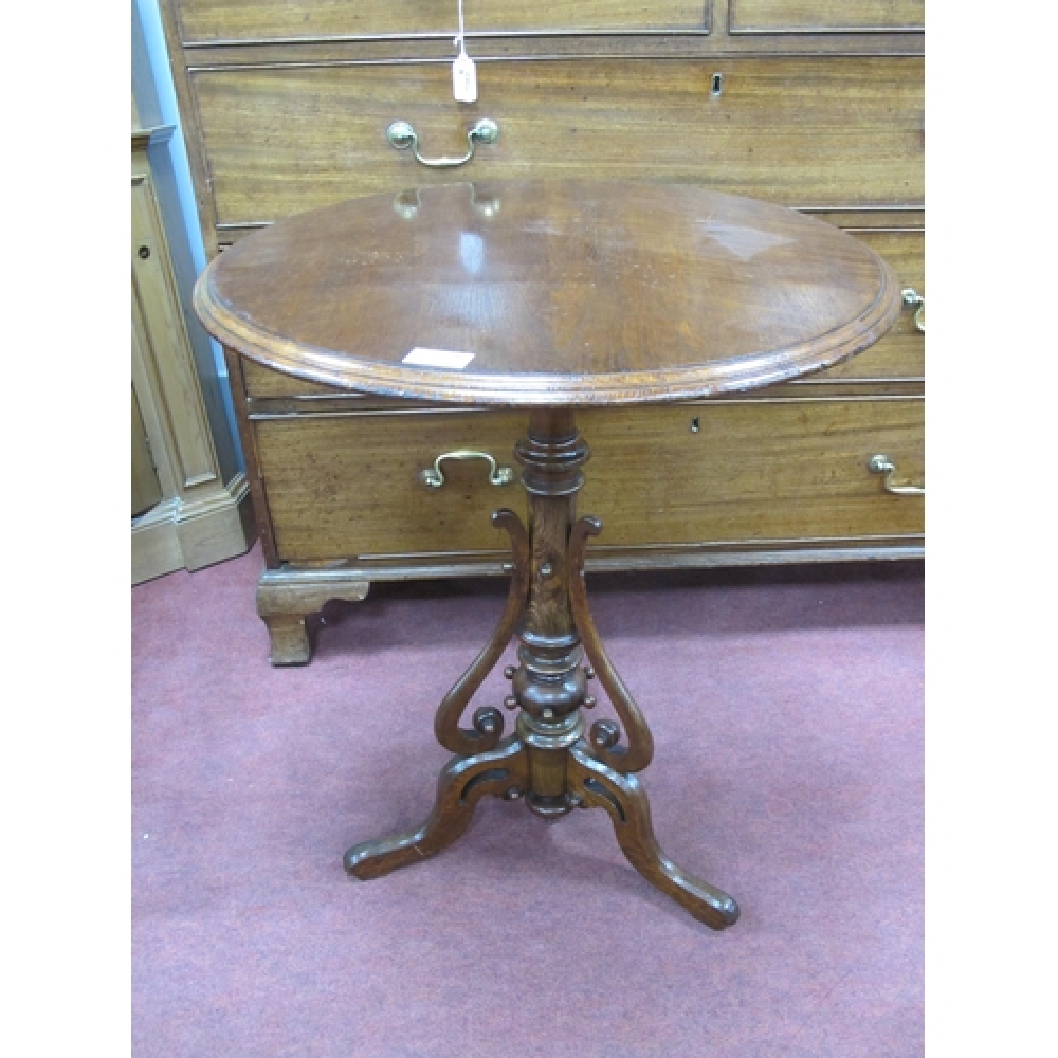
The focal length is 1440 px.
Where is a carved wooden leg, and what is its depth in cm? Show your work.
Pixel: (642, 836)
Endpoints: (570, 750), (724, 927)
Span in the image = √((724 − 570)² + (927 − 750)²) = 235 px
Actual span ≈ 25.1 cm
Distance = focal length × actual span ÷ span in the image = 1440 × 25.1 ÷ 235 = 153.8 cm
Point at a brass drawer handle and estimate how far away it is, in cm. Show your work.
Pixel: (411, 142)
Endpoints: (390, 142), (496, 138)
Span in the image = √((496 − 390)² + (142 − 138)²) = 106 px
Actual span ≈ 11.9 cm
Distance = focal length × actual span ÷ span in the image = 1440 × 11.9 ÷ 106 = 161.7 cm
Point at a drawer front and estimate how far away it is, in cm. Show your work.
Pixel: (568, 128)
Endpoints: (206, 134), (917, 121)
Span in the image = √((917 − 206)² + (134 − 121)²) = 711 px
Actual span ≈ 81.0 cm
Distance = focal length × actual span ÷ span in the image = 1440 × 81.0 ÷ 711 = 164.1 cm
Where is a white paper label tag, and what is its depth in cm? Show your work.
Pixel: (436, 358)
Endpoints: (405, 358), (472, 358)
Span in the image = 472 − 405 = 67 px
Actual span ≈ 5.4 cm
Distance = focal length × actual span ÷ span in the image = 1440 × 5.4 ÷ 67 = 116.1 cm
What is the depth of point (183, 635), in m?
2.008
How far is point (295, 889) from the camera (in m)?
1.587
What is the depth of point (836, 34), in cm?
160.8
